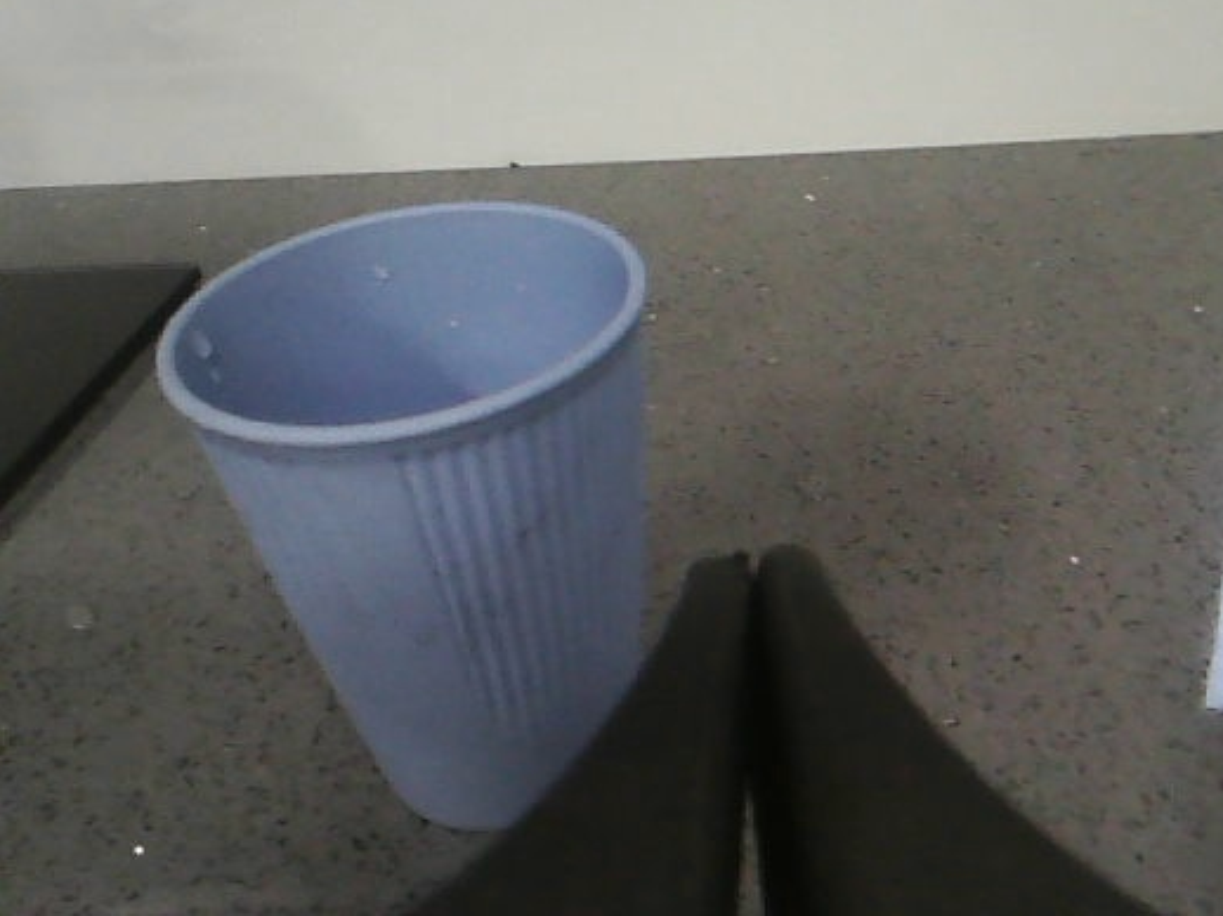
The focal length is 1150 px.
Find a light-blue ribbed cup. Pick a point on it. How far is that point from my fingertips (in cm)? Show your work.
Where the fingertips would meet: pixel (769, 638), depth: about 11.7 cm
Light-blue ribbed cup: pixel (409, 385), depth: about 24.5 cm
Ahead = object depth - fingertip depth = 24.5 - 11.7 = 12.8 cm
Right of the fingertips: about -7.5 cm
Down from the fingertips: about -1.9 cm
Distance = sqrt(ahead^2 + right^2 + down^2) = sqrt(12.8^2 + (-7.5)^2 + (-1.9)^2) = 15.0 cm
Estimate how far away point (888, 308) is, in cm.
40.9
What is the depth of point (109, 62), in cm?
52.5
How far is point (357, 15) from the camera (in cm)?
51.0
